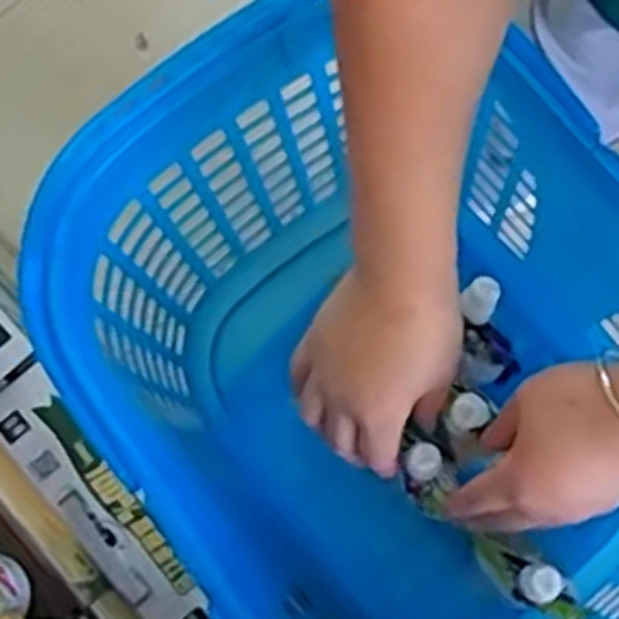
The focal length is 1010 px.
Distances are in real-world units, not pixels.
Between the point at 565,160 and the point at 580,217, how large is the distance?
47 mm

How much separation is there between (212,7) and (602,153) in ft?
3.498

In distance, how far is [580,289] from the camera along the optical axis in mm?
673

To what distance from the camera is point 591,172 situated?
1.828 ft

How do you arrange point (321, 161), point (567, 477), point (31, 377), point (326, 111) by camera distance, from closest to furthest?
point (567, 477)
point (326, 111)
point (321, 161)
point (31, 377)

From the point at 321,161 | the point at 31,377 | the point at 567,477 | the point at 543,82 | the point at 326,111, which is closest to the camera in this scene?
the point at 567,477

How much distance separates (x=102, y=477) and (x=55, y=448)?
0.049m

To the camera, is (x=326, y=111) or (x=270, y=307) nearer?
(x=326, y=111)

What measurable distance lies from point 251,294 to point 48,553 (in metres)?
0.234

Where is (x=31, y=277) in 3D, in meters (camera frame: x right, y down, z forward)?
(-0.147, -0.018, 0.544)

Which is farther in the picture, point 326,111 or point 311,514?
point 311,514

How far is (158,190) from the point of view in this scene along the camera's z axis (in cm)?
60.9

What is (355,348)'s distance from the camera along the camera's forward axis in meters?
0.509

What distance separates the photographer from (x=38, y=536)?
684mm

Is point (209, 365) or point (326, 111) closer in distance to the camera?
point (326, 111)

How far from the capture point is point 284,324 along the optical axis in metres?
0.783

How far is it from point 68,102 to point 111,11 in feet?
0.489

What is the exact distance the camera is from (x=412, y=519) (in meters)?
0.763

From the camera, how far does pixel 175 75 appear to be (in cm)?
55.5

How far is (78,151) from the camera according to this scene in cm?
54.9

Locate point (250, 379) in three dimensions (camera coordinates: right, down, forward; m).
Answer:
(-0.044, 0.051, 0.772)

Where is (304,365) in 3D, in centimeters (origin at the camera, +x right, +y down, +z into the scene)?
(-0.2, 3.1, 57.3)

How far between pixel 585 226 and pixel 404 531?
0.918ft
